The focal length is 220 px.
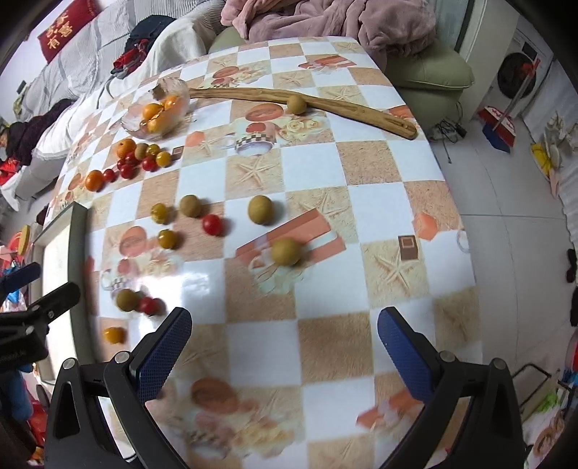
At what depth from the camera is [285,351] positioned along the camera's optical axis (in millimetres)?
182

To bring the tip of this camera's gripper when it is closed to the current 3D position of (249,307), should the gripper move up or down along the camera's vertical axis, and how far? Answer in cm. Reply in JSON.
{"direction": "down", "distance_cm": 2.0}

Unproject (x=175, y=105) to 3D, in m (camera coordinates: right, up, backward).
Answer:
(-0.153, 0.199, -0.240)

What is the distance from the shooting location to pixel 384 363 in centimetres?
16.5

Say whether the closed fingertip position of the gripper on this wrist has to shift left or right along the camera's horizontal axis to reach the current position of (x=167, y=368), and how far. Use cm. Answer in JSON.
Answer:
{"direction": "left", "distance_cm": 5.2}

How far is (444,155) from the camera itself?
2.747ft

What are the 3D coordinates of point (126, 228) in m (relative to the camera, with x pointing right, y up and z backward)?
(-0.208, 0.023, -0.240)

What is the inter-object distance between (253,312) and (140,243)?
0.539ft

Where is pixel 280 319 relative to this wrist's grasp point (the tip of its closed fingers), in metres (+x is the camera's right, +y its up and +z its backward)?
(-0.004, -0.029, -0.062)

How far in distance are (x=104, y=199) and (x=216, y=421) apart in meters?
0.347

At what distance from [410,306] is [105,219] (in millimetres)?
402

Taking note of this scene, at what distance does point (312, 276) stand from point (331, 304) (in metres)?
0.031

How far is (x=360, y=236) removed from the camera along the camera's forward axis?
0.203 meters

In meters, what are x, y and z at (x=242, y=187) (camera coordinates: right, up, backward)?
(-0.045, 0.064, -0.234)

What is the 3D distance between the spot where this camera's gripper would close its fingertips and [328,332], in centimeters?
7.7

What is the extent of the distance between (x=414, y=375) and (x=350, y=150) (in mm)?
234

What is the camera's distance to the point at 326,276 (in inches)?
7.76

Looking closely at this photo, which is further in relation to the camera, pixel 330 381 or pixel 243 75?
pixel 243 75

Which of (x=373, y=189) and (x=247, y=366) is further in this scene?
(x=373, y=189)

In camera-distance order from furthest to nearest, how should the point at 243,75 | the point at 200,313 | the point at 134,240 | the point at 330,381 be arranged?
the point at 243,75
the point at 134,240
the point at 200,313
the point at 330,381

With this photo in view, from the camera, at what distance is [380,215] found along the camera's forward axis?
0.207m

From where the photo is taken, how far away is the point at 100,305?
0.705 feet

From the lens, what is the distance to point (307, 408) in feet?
0.531

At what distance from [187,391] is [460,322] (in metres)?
0.285

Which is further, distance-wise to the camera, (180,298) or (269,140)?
(269,140)

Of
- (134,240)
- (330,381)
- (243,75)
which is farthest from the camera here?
(243,75)

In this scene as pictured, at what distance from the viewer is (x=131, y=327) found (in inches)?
7.97
